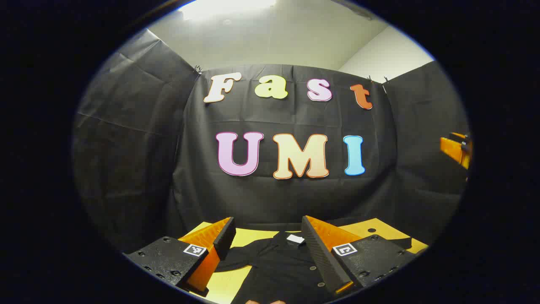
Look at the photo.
From where the picture was taken, the black cloth wall at (287, 198) is about 788 mm away.
From where the picture was taken, the yellow table at (249, 237) is about 550 mm away.
From where the picture was taken, the white label at (295, 239) is about 523 mm away.
